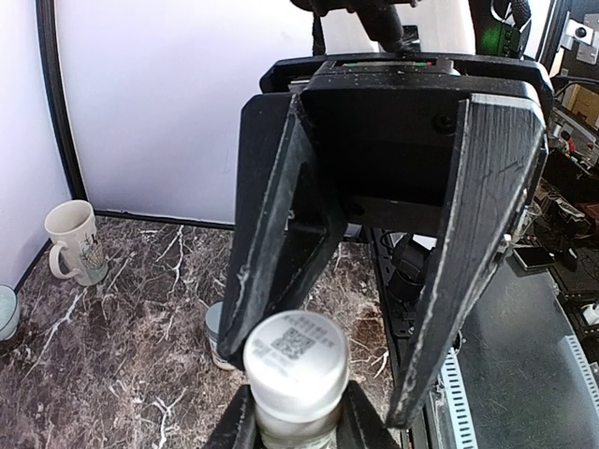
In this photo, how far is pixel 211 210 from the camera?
74.6 cm

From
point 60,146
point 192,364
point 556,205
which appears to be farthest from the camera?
point 556,205

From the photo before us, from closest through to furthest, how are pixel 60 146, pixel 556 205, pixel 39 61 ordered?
pixel 39 61 → pixel 60 146 → pixel 556 205

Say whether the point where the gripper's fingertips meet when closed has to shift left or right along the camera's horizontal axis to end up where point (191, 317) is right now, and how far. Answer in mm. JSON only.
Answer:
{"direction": "left", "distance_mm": 168}

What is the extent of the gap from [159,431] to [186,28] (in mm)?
652

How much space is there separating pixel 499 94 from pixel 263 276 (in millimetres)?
78

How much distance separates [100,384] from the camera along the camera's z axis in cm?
37.9

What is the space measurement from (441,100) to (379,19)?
27mm

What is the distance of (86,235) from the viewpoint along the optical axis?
0.456 meters

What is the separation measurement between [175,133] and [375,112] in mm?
620

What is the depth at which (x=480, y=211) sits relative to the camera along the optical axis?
0.060 metres

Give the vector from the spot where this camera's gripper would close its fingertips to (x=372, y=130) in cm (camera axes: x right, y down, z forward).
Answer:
(2.2, -8.3, 0.1)

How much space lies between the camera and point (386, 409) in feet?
1.338

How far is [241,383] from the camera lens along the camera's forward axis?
0.426 metres

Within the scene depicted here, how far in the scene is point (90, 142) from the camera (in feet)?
2.072

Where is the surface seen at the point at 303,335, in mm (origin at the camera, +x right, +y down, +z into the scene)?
(3, 27, 76)

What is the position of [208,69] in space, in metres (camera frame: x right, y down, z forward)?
(-0.156, -0.292, 0.539)

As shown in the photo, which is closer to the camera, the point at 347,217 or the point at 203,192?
the point at 347,217

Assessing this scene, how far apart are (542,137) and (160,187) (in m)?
0.750

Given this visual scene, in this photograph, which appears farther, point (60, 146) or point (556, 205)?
point (556, 205)

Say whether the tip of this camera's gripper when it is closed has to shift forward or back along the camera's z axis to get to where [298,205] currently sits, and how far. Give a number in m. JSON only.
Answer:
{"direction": "forward", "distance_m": 0.023}

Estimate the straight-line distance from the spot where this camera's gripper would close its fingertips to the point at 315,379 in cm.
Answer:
3.4

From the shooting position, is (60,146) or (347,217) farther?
(60,146)

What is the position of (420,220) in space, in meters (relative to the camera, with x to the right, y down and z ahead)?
(0.049, -0.002, 0.116)

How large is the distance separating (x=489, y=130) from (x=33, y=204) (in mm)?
773

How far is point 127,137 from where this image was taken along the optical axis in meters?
0.626

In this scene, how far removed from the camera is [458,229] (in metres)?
0.061
